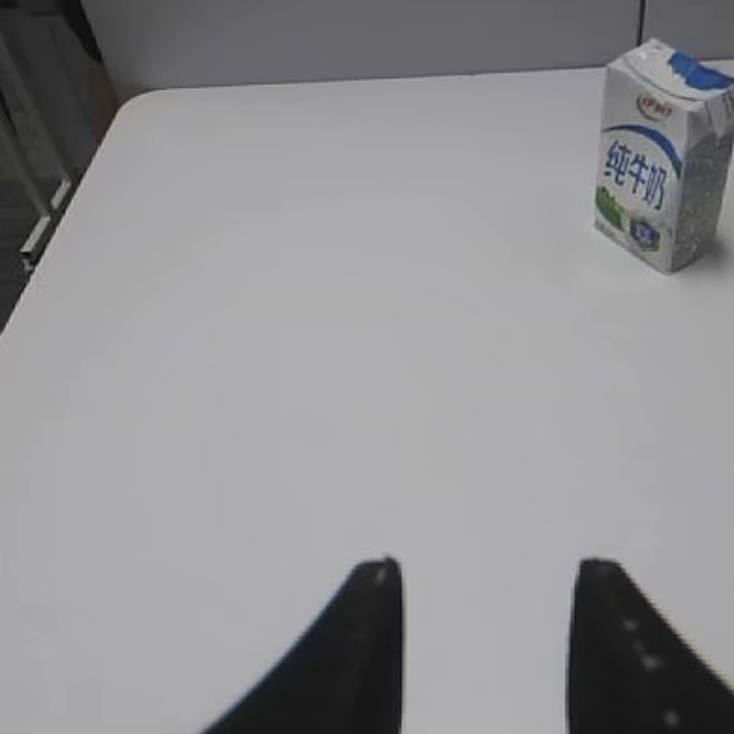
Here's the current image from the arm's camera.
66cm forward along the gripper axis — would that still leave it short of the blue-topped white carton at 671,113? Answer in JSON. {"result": false}
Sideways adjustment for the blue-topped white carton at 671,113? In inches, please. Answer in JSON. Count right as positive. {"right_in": 3.8}
